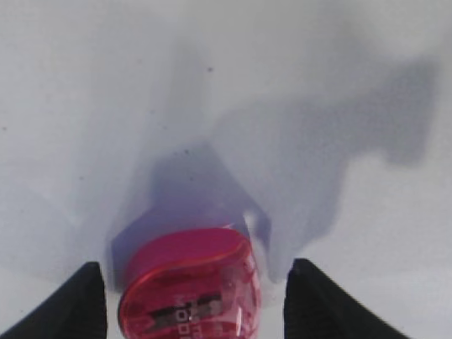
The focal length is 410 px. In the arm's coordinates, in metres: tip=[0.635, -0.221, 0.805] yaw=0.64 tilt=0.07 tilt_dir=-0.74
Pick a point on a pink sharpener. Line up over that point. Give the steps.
Pink sharpener: pixel (188, 306)
Spot straight below the gripper: (193, 272)
Gap right in the picture ≈ -0.001 m
Gap up in the picture ≈ -0.004 m
Picture right, in the arm's axes = (cos(yaw), sin(yaw)) = (cos(0.64), sin(0.64)) = (0.802, 0.597)
Picture up, in the arm's axes = (-sin(yaw), cos(yaw)) = (-0.597, 0.802)
Move = gap right × picture right + gap up × picture up = -0.001 × (0.802, 0.597) + (-0.004) × (-0.597, 0.802) = (0.002, -0.004) m
Goal = tip + move = (0.635, -0.221) + (0.002, -0.004) = (0.637, -0.225) m
Length of the move = √(0.002² + (-0.004)²) = 0.004 m
Lined up already (within 0.02 m)? 0.004 < 0.02, so yes
